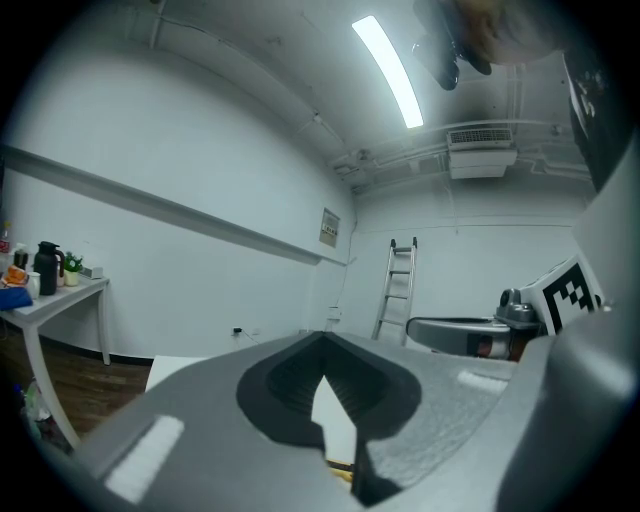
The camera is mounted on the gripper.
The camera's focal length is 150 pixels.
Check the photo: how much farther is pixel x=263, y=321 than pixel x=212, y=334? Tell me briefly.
With pixel x=212, y=334 set to zero depth, pixel x=263, y=321 sits at 1.5 ft.
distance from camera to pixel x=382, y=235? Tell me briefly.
The depth of pixel x=382, y=235 is 8.3 ft.
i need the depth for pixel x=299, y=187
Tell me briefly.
From the lens, pixel x=299, y=187 is about 6.4 ft away.
